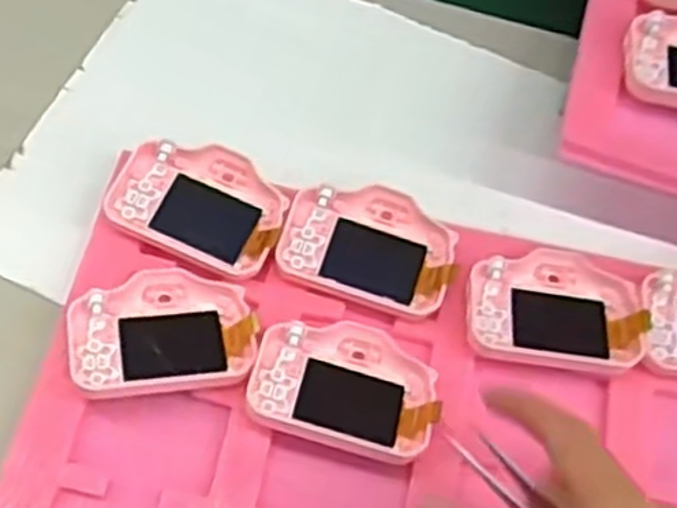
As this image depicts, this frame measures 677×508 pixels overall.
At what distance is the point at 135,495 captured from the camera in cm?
40.7

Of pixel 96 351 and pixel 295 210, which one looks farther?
pixel 295 210

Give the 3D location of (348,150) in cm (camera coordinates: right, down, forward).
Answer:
(0.6, -6.0, 54.4)

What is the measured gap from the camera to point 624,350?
0.448 metres

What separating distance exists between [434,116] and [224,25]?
136 millimetres

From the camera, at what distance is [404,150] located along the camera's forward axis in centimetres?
54.3

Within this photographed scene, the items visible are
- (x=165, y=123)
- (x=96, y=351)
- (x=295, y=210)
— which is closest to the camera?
(x=96, y=351)

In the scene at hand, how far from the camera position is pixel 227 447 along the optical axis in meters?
0.416

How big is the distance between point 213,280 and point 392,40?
198mm

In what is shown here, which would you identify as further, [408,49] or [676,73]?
[408,49]

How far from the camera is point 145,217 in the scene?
0.459 meters

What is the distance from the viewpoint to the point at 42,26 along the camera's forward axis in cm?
52.4

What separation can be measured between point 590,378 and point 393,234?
0.119 meters

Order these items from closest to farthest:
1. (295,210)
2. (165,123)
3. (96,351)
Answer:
(96,351) → (295,210) → (165,123)

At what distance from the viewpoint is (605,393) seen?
0.447 m

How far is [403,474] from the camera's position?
1.382ft

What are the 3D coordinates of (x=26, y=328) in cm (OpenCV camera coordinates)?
(-15.2, 3.6, 44.8)

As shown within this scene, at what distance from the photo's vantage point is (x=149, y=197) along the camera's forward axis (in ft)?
1.519

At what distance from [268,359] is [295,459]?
4.7 centimetres

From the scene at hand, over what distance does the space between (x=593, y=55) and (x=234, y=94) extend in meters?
0.202

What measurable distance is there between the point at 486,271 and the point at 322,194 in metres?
0.089

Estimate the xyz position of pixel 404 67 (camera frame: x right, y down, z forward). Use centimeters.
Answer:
(3.9, -11.1, 55.3)

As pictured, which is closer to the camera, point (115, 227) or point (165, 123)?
point (115, 227)
